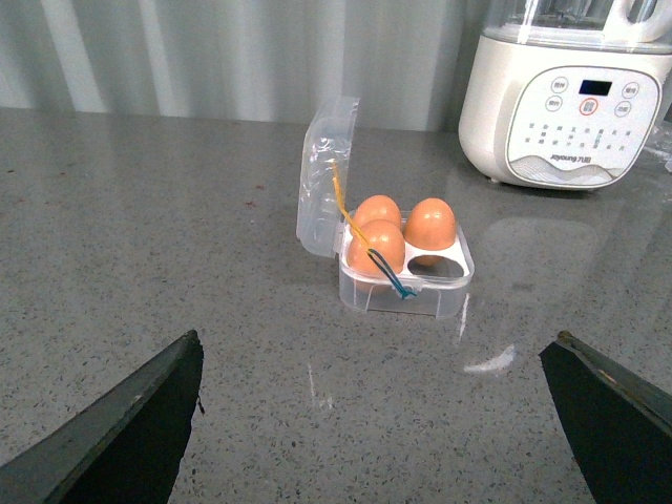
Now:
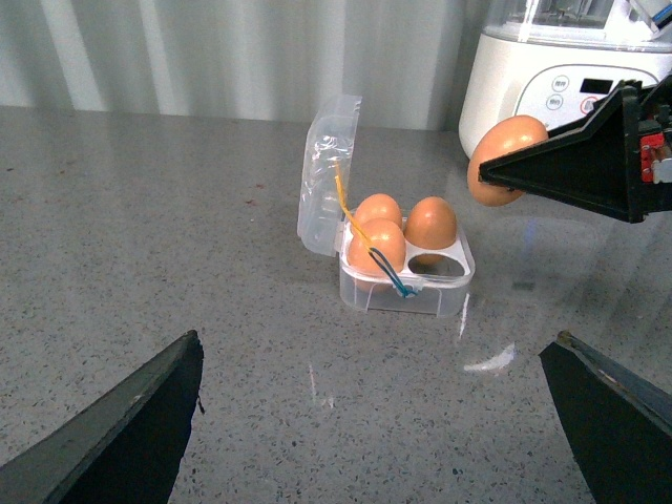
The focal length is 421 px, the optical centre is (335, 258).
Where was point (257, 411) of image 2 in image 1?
[257, 411]
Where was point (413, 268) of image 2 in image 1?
[412, 269]
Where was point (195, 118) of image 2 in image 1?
[196, 119]
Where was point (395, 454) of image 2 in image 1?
[394, 454]
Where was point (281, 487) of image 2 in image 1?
[281, 488]
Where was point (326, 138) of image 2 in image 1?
[323, 140]
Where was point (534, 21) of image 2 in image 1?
[534, 23]
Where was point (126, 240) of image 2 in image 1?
[126, 242]
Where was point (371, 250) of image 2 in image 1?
[370, 251]
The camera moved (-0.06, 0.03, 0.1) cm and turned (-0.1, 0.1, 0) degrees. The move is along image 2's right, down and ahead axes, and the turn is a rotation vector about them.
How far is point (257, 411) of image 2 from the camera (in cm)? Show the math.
Same point in image 1: (257, 411)
Lens distortion: small
Corrected for the turn = (257, 411) rotated by (0.1, -0.1, 0) degrees = (256, 410)
Disparity in x = 256 − 257 = -1 px, too small to triangulate
Depth by eye ≈ 23.7 cm
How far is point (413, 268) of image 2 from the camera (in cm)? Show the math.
Same point in image 1: (412, 269)
Lens distortion: small
Corrected for the turn = (412, 269) rotated by (0.1, -0.1, 0) degrees = (411, 268)
Disparity in x = 411 − 413 = -2 px, too small to triangulate
Depth by eye ≈ 31.2 cm
